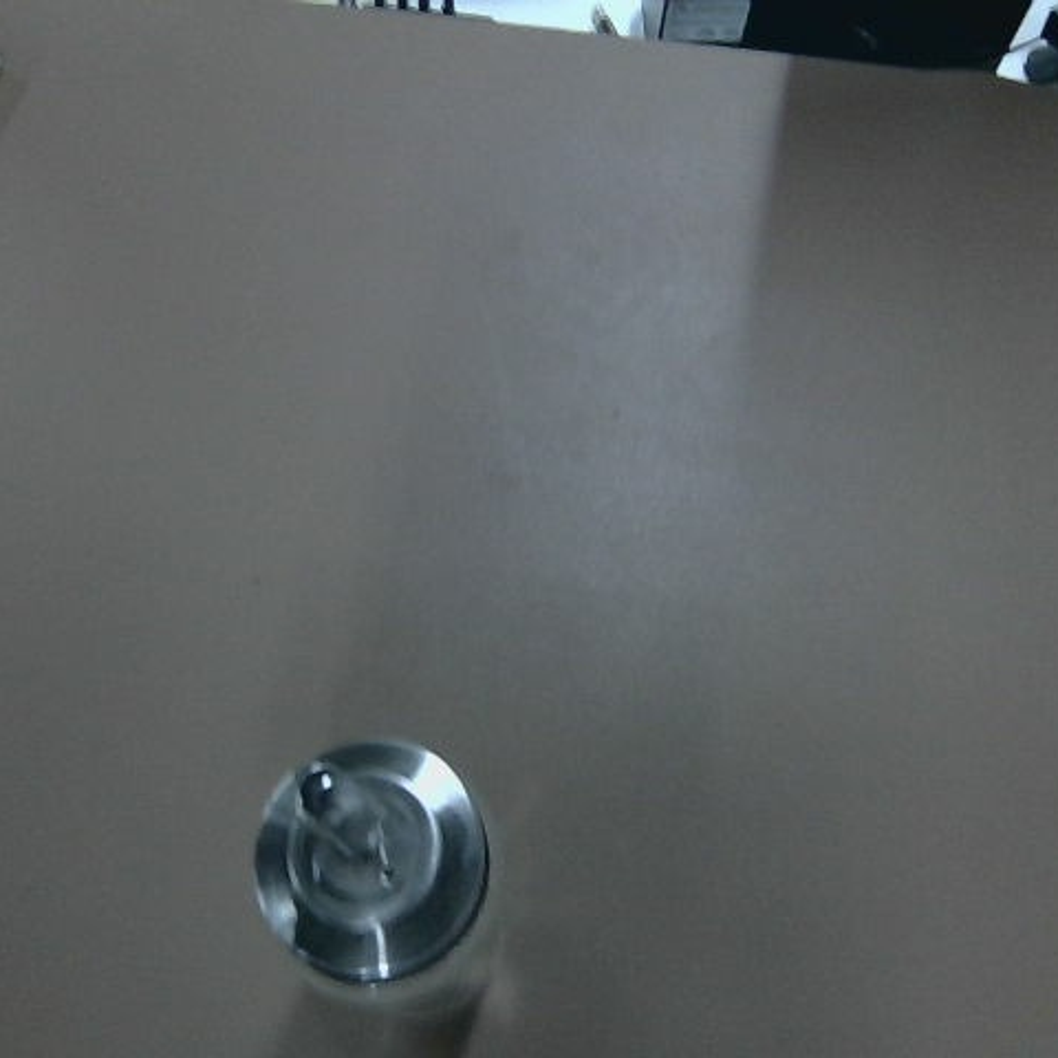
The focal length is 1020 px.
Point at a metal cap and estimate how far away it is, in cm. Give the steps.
Position in the image: (373, 847)
Edge pixels: (371, 741), (371, 981)
Apparent size = 981 - 741 = 240 px
Actual size ≈ 5.1 cm
Distance = focal length * actual size / apparent size = 1020 * 5.1 / 240 = 21.7 cm
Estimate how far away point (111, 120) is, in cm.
54.0
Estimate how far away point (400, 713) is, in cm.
40.3
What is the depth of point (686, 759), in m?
0.392
